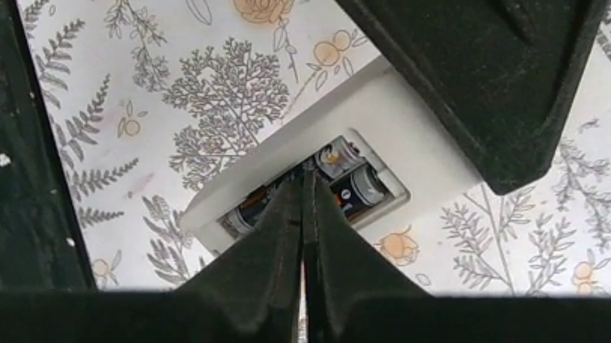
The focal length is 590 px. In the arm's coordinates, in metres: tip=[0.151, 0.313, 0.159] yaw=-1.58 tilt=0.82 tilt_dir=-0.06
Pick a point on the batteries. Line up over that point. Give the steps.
Batteries: at (343, 173)
Where the gripper would land: (294, 138)
Error right in the image ~ 0.010 m
Error up in the image ~ 0.006 m, after correcting for the viewing angle (in raw pixels, the point is below the landing spot)
Image right, in the arm's axes = (cos(yaw), sin(yaw)) = (cos(-1.58), sin(-1.58)) = (-0.009, -1.000)
Image up, in the arm's axes = (-sin(yaw), cos(yaw)) = (1.000, -0.009)
Move = error right * image right + error up * image up = 0.010 * (-0.009, -1.000) + 0.006 * (1.000, -0.009) = (0.006, -0.010) m
New position = tip + move = (0.151, 0.313) + (0.006, -0.010) = (0.157, 0.303) m
Length of the move = sqrt(0.006**2 + (-0.010)**2) = 0.012 m
Lined up already (within 0.02 m)? 0.012 < 0.02, so yes
